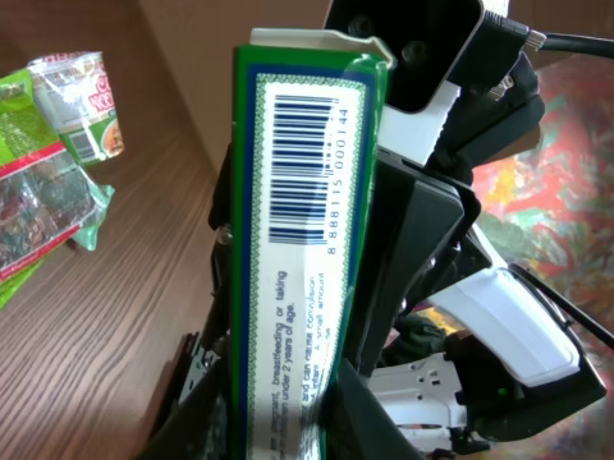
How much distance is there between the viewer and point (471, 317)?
1.042 feet

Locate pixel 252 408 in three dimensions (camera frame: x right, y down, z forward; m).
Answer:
(-0.011, 0.034, 0.079)

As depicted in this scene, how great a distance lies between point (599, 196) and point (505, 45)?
10.223ft

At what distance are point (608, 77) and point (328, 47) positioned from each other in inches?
120.15

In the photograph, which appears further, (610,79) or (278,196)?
(610,79)

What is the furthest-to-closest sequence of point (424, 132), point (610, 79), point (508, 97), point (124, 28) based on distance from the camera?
point (610, 79)
point (124, 28)
point (508, 97)
point (424, 132)

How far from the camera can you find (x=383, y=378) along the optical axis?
446 mm

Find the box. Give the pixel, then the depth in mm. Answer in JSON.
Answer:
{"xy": [308, 192], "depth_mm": 68}

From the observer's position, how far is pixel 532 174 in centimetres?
268.8

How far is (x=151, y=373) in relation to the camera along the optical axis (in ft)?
1.673

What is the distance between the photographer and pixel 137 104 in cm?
64.5

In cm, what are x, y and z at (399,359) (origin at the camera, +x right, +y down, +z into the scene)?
(10.3, 14.6, 47.1)

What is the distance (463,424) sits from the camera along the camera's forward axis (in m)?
0.410

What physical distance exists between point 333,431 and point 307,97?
63 millimetres

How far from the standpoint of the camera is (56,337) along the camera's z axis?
0.384 m

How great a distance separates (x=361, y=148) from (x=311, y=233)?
16 millimetres

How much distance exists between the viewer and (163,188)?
0.654 m

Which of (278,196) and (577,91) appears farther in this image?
(577,91)
